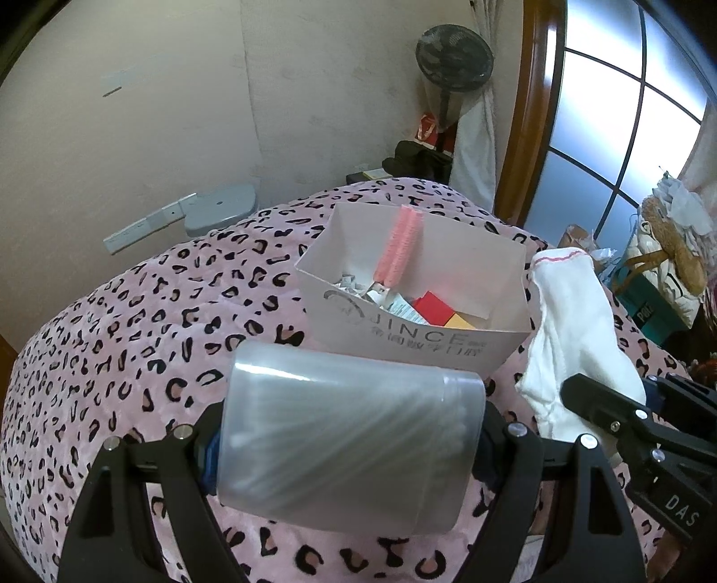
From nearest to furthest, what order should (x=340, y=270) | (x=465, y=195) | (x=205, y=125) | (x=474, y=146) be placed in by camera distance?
(x=340, y=270) → (x=205, y=125) → (x=474, y=146) → (x=465, y=195)

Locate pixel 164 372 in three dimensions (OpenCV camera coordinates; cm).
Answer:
(-26.2, 10.1, 31.5)

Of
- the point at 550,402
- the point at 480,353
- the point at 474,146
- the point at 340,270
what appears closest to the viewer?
the point at 550,402

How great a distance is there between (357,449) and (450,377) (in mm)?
37

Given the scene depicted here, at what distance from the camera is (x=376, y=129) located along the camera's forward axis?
1.20m

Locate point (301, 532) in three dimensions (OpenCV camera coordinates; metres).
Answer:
(-0.051, 0.236, 0.204)

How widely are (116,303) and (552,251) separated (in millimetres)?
683

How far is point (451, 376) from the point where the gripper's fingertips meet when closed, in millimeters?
59

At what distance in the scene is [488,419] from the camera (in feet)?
0.26

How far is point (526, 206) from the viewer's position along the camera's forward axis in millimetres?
1226

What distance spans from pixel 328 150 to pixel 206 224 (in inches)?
28.09

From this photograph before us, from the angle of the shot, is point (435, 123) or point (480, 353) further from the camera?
point (435, 123)

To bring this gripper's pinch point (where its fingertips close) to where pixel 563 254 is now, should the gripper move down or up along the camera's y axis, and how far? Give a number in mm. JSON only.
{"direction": "up", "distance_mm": 61}

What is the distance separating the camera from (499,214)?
1288 millimetres

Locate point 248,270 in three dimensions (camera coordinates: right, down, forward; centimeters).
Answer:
(-18.7, -5.6, 48.0)

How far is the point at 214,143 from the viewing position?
0.90 metres

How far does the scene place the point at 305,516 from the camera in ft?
0.22

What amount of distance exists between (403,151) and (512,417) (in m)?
1.21

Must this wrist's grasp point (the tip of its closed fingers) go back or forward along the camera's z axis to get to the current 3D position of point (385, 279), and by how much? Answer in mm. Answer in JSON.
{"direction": "forward", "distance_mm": 144}

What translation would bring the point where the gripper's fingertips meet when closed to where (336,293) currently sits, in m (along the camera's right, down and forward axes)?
(-0.011, -0.040, 0.084)

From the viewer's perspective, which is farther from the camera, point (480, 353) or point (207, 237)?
point (207, 237)

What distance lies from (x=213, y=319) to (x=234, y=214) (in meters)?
0.53

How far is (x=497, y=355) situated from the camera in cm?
20.9

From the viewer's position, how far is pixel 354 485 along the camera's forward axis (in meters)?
0.07

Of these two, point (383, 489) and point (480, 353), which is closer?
point (383, 489)

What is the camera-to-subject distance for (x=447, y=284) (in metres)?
0.30

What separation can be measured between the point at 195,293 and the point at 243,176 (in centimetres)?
85.1
